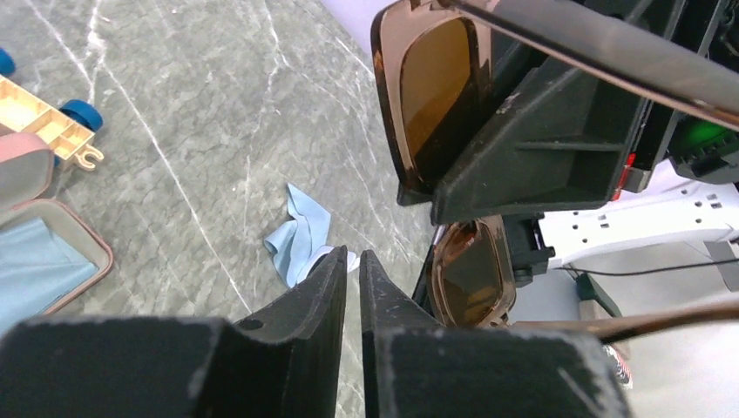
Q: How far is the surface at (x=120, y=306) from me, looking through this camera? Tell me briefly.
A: That's 280mm.
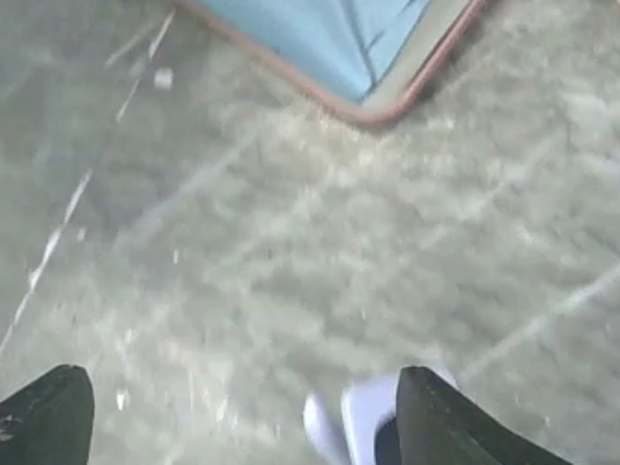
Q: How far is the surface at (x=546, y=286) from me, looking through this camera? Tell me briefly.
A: That's 247mm.
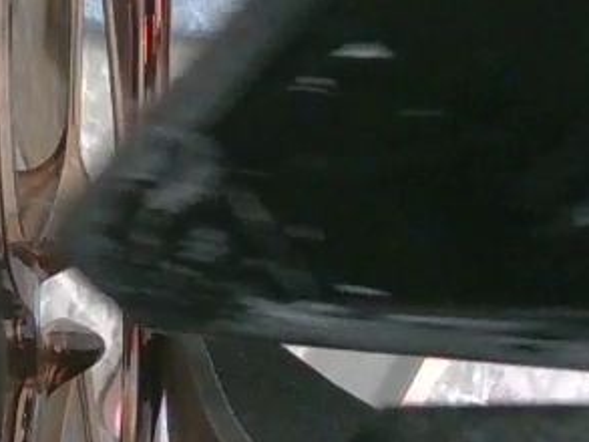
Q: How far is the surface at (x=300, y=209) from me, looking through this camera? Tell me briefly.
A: That's 64mm.
